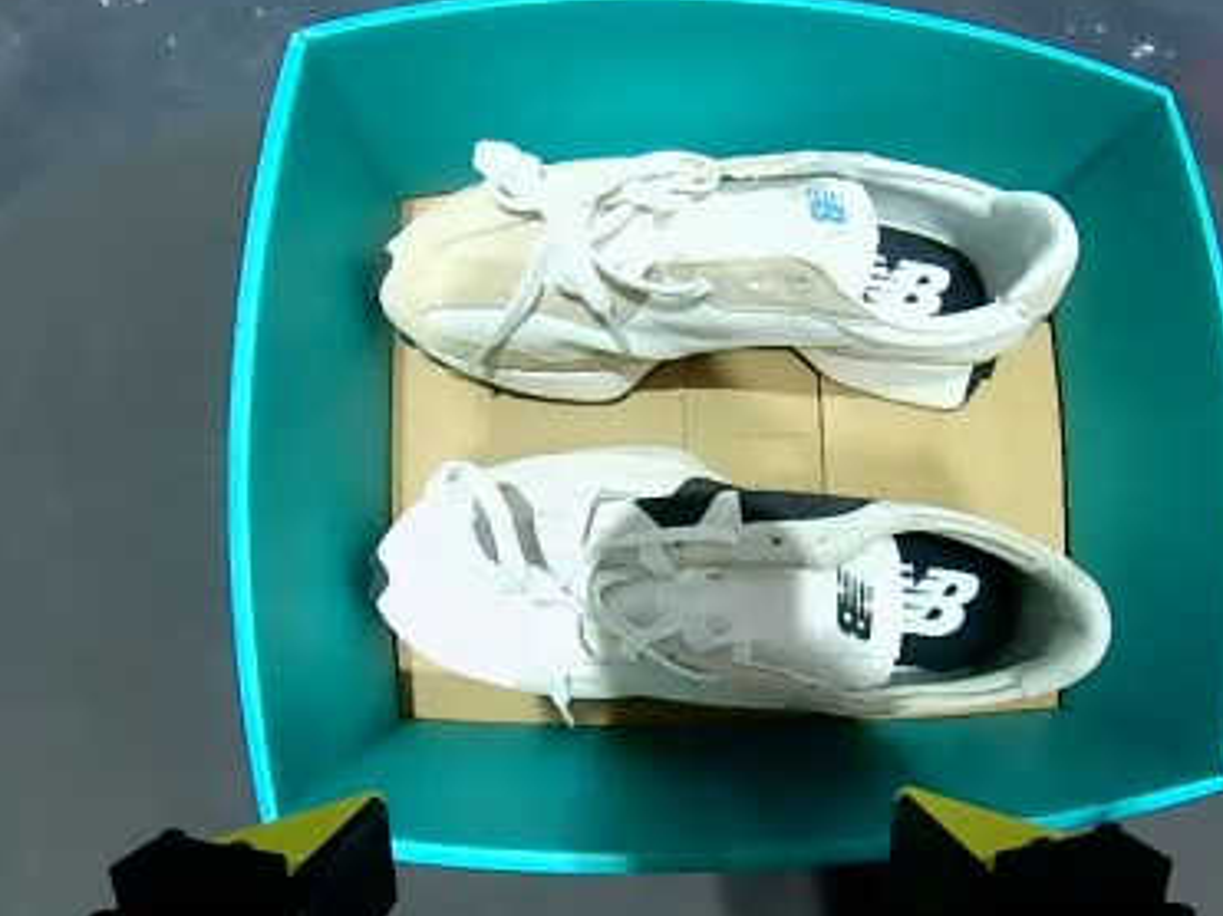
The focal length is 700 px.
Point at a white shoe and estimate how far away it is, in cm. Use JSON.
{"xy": [743, 598], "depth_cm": 23.4}
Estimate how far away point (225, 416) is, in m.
0.332
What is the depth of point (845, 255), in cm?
21.7
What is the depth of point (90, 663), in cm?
33.6
